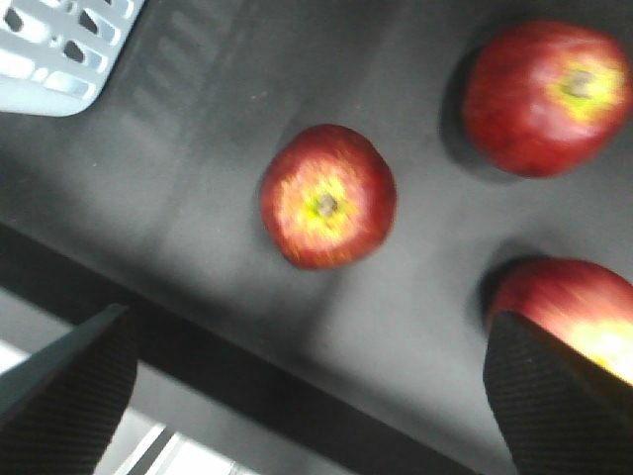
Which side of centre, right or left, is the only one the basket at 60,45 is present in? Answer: left
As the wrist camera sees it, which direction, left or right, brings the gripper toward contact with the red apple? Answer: right
